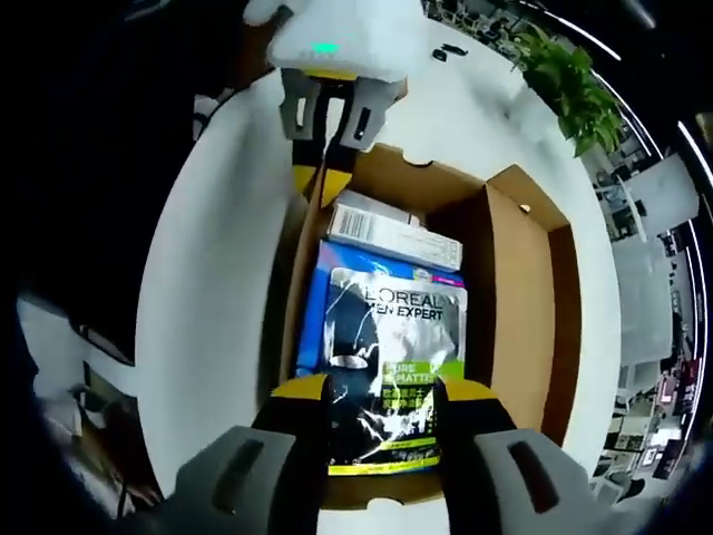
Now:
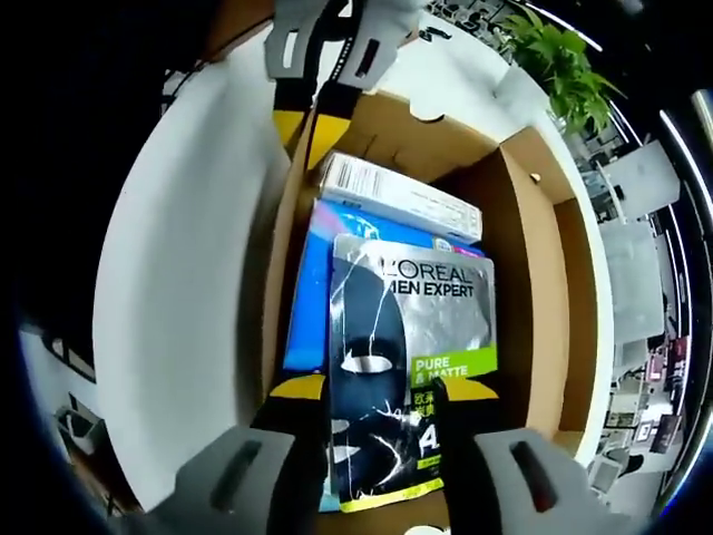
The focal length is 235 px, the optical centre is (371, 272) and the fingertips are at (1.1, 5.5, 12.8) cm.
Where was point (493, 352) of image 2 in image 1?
[461, 365]
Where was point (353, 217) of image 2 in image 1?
[350, 254]
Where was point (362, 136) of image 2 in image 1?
[366, 178]
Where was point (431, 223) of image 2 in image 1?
[414, 258]
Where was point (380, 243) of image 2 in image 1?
[367, 274]
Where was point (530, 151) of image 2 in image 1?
[518, 185]
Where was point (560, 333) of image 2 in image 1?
[541, 351]
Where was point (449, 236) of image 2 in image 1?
[431, 267]
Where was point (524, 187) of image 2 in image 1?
[508, 220]
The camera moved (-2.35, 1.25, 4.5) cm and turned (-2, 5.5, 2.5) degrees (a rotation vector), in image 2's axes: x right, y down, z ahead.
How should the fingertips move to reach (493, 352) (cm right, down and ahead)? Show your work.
Match in image 1: (461, 365)
Lens distortion: too large to triangulate
Depth ≈ 14.3 cm
Right of the camera ≈ 8.6 cm
Down from the camera ≈ 5.6 cm
Offset = (right, down, depth) - fingertips = (8.6, 5.6, 14.3) - (1.1, 5.5, 12.8) = (7.5, 0.1, 1.5) cm
Would closing now pinch that exact spot? no
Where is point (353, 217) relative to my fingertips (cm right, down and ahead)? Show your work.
Match in image 1: (350, 254)
Lens distortion: small
With the camera's turn undone = (350, 254) rotated by (2, -5.5, -2.5) degrees = (326, 247)
Disparity in y = 247 - 217 = 30 px
Pixels from centre = 247 - 272 = -25 px
Depth = (focal length × move down - pixels from centre × move ahead) / disparity = (235 × 1.25 - (-25) × 4.5) / 30 = (293.75 - (-112.5)) / 30 = 406.25 / 30 = 13.5 cm
Right of the camera = (x - centre x) × depth / focal length = (353 - 371) × 13.5 / 235 = -1.0 cm
Down from the camera = (y - centre y) × depth / focal length = (217 - 272) × 13.5 / 235 = -3.2 cm
Offset = (right, down, depth) - fingertips = (-1.0, -3.2, 13.5) - (1.1, 5.5, 12.8) = (-2.1, -8.7, 0.7) cm
Would closing now pinch that exact spot? no
